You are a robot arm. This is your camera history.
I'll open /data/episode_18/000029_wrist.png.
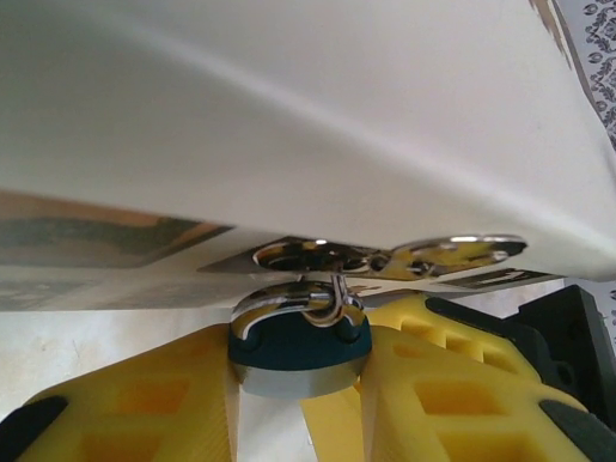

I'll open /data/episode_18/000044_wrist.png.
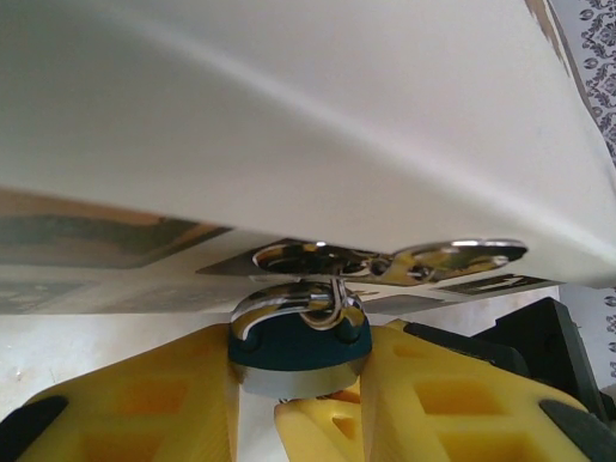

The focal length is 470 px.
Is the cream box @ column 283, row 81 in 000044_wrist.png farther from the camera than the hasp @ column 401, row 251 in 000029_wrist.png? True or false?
false
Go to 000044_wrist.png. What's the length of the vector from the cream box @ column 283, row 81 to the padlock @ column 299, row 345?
~0.054m
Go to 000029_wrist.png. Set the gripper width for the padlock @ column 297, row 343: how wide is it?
~0.025m
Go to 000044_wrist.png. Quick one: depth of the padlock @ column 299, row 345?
~0.079m
